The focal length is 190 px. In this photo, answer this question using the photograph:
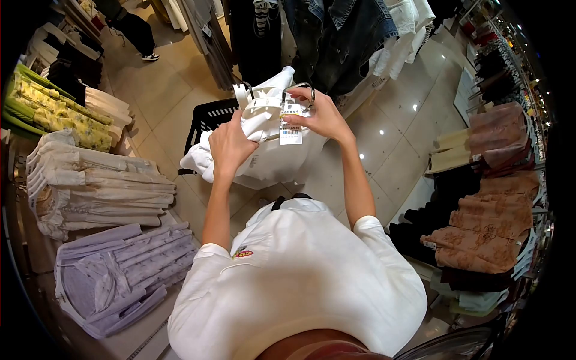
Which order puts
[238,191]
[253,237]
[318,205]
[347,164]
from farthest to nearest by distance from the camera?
1. [238,191]
2. [318,205]
3. [253,237]
4. [347,164]

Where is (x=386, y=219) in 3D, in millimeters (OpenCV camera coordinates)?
(1003, 466, 1461)

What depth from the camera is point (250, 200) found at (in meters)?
1.404

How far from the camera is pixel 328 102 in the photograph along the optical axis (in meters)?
0.323

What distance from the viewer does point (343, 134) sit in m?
0.325

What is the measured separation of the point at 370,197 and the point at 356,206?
0.126 feet

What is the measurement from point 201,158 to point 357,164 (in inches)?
12.76

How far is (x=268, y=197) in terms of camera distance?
1.400 metres

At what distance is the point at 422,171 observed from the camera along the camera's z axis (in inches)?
54.54

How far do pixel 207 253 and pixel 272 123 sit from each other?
1.011ft

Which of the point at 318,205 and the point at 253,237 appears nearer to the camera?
the point at 253,237

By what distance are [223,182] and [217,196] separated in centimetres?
3.1

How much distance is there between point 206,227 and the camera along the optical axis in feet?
1.181

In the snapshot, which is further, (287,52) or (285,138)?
(287,52)

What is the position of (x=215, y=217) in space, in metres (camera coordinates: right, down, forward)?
(-0.128, 0.098, 0.351)

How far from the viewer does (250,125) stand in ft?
1.155

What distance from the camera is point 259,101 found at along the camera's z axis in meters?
0.320

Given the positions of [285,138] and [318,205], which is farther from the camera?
[318,205]

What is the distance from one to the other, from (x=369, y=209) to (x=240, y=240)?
0.309m

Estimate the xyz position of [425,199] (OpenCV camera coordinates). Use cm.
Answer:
(143.8, 29.5, 136.2)

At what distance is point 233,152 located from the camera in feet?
1.084

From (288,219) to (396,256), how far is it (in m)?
0.241

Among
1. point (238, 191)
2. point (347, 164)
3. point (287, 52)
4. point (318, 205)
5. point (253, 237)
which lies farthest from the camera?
point (238, 191)
